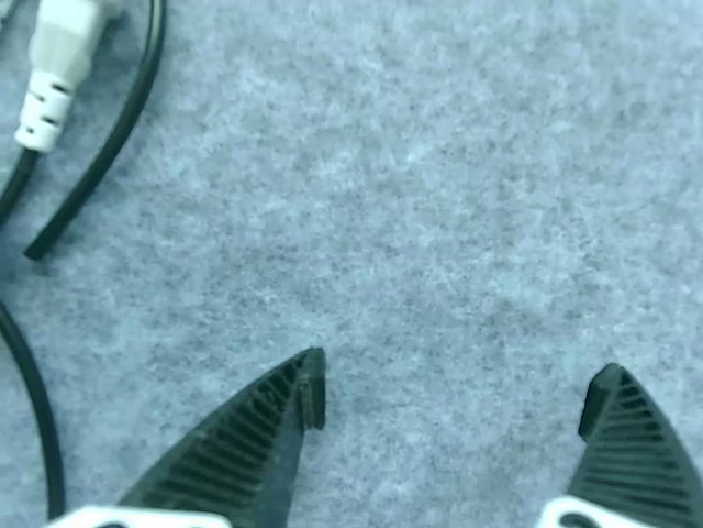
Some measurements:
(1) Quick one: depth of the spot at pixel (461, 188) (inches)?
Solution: 4.9
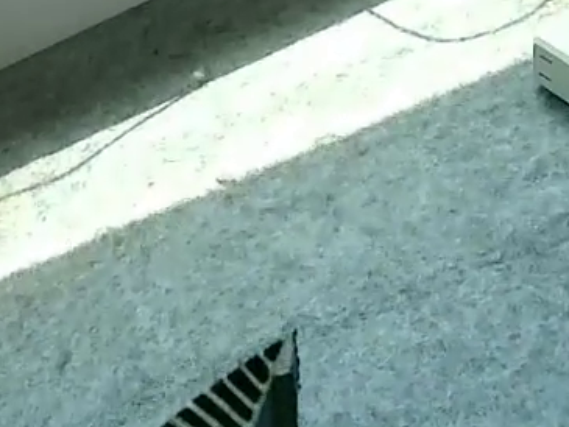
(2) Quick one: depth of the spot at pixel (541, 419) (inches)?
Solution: 9.1
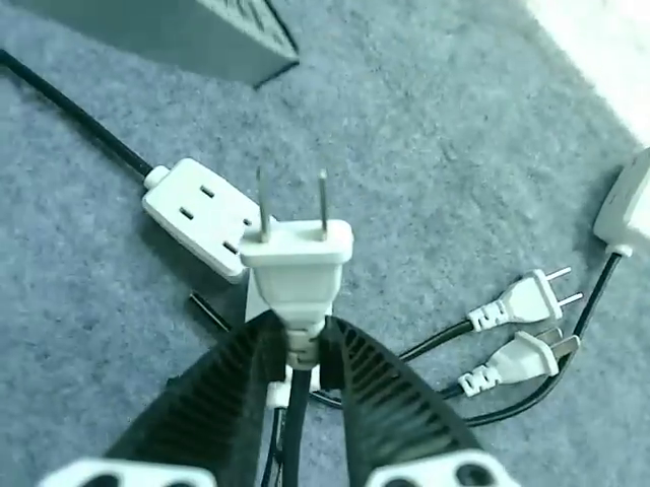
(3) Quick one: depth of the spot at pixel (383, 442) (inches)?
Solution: 3.3
